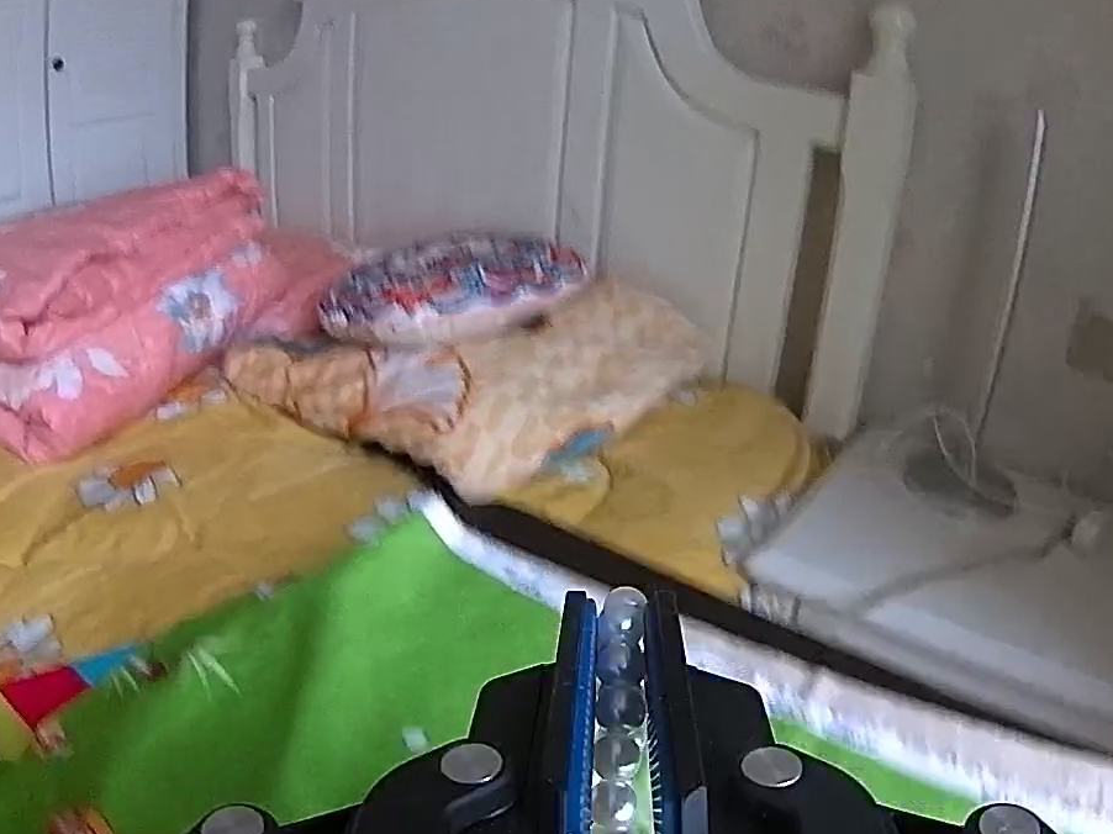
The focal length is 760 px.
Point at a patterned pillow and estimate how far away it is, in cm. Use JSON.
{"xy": [469, 286], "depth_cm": 93.3}
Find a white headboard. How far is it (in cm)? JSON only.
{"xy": [510, 69], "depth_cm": 112.8}
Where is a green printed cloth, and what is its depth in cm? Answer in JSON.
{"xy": [284, 698], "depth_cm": 34.0}
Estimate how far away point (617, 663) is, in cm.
11.2
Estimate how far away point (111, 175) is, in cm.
170.5
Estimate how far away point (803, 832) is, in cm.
6.3
